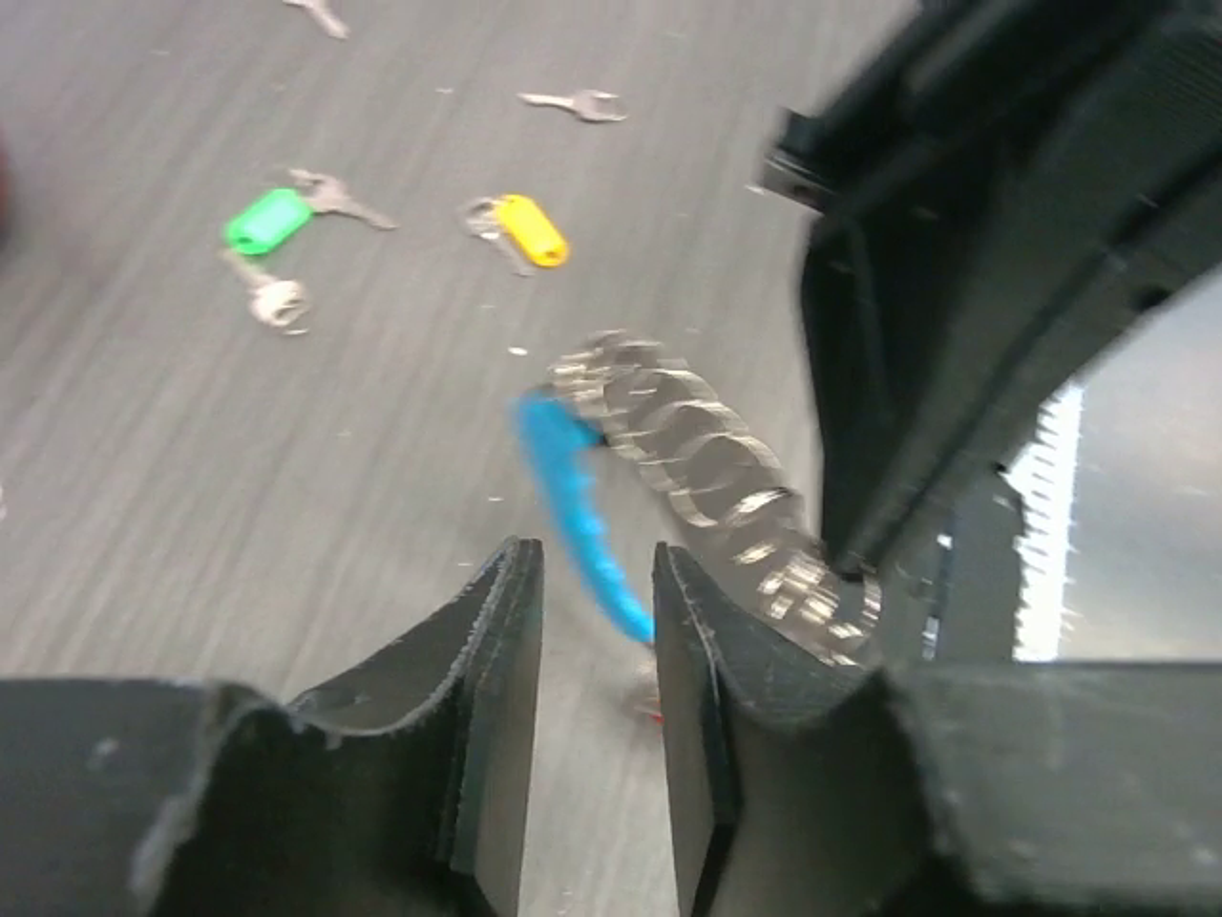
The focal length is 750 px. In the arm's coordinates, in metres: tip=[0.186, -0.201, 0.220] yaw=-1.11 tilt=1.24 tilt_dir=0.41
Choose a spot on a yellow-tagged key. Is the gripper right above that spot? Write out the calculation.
Yellow-tagged key: pixel (520, 214)
Spot straight below the gripper: (529, 662)
Offset right in the image ≈ -0.015 m
Offset up in the image ≈ 0.236 m
Image right, in the arm's axes = (cos(yaw), sin(yaw)) = (cos(-1.11), sin(-1.11)) = (0.445, -0.896)
Image up, in the arm's axes = (-sin(yaw), cos(yaw)) = (0.896, 0.445)
Move = offset right * image right + offset up * image up = -0.015 * (0.445, -0.896) + 0.236 * (0.896, 0.445) = (0.205, 0.118) m
Target = tip + move = (0.186, -0.201) + (0.205, 0.118) = (0.391, -0.083) m
Distance to move = sqrt(0.205^2 + 0.118^2) = 0.237 m
Lined up (within 0.02 m)? 0.237 >= 0.02, so no
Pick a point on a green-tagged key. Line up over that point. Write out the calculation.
Green-tagged key: pixel (281, 211)
Spot straight below the gripper: (529, 662)
Offset right in the image ≈ -0.137 m
Offset up in the image ≈ 0.221 m
Image right, in the arm's axes = (cos(yaw), sin(yaw)) = (cos(-1.11), sin(-1.11)) = (0.445, -0.896)
Image up, in the arm's axes = (-sin(yaw), cos(yaw)) = (0.896, 0.445)
Move = offset right * image right + offset up * image up = -0.137 * (0.445, -0.896) + 0.221 * (0.896, 0.445) = (0.137, 0.221) m
Target = tip + move = (0.186, -0.201) + (0.137, 0.221) = (0.323, 0.020) m
Distance to move = sqrt(0.137^2 + 0.221^2) = 0.260 m
Lined up before the move (within 0.02 m)? 0.260 >= 0.02, so no
